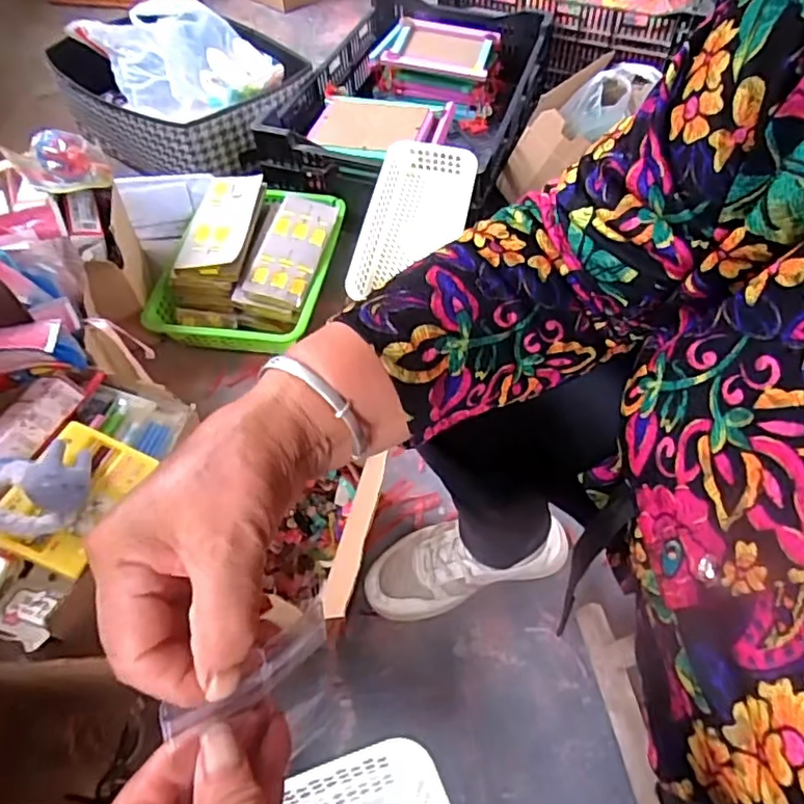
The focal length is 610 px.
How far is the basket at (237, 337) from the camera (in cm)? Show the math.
Opposite edges: (270, 189), (217, 351)
True size ~ 26.9 cm
Apparent size = sqrt((270 - 217)**2 + (351 - 189)**2) = 170 px
Distance = focal length * true size / apparent size = 610 * 26.9 / 170 = 96.5 cm
